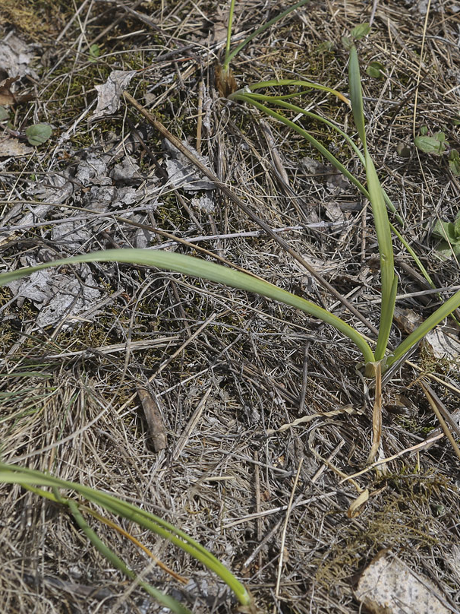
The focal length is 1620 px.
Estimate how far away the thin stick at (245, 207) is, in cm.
67.6
